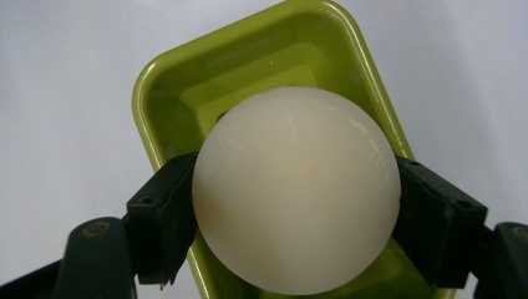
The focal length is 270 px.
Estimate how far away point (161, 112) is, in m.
0.11
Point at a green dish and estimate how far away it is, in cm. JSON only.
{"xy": [295, 45], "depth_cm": 11.8}
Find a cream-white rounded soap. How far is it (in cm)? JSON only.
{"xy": [295, 180], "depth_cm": 6.6}
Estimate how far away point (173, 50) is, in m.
0.10
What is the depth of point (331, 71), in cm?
11.6
